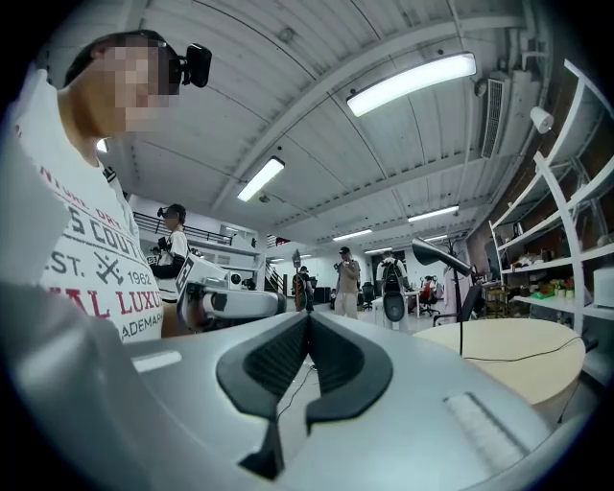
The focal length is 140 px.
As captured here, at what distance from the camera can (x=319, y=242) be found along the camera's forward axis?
5363 millimetres

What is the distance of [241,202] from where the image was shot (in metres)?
3.040

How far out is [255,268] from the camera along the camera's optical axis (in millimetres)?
3660

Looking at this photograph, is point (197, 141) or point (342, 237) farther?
point (342, 237)

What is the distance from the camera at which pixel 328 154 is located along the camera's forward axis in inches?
73.39

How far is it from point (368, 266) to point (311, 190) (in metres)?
3.950

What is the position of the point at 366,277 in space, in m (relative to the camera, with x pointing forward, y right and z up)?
(5.175, 2.087, -1.313)

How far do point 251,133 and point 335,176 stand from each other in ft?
4.738

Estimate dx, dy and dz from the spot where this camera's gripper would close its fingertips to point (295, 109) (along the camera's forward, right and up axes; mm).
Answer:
(965, -141, 1311)

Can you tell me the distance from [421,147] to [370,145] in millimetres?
775

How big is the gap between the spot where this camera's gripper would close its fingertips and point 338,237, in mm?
4285

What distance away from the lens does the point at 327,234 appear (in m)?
5.179

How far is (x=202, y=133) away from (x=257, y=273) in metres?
3.185

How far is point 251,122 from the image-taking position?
1297 mm

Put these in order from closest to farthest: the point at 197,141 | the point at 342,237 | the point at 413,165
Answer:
1. the point at 197,141
2. the point at 413,165
3. the point at 342,237

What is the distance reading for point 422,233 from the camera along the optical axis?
174.16 inches

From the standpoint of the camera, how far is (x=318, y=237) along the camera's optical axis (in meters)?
5.404

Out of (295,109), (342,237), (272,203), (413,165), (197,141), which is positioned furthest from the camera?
(342,237)

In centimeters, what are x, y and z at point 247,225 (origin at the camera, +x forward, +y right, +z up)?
(379.9, -179.7, 47.6)

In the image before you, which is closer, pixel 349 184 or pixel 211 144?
pixel 211 144

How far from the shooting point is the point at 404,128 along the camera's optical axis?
1.324 meters

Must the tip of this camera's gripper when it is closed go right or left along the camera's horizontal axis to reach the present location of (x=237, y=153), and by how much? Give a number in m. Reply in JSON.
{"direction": "left", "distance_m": 1.041}

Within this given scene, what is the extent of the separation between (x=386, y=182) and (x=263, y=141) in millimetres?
2037

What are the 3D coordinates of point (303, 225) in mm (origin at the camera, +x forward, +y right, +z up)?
(4356, -243, 521)

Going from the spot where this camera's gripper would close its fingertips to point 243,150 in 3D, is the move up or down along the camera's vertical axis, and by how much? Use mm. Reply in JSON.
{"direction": "up", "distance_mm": 1327}

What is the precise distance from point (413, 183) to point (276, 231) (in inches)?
145.06

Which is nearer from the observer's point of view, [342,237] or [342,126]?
[342,126]
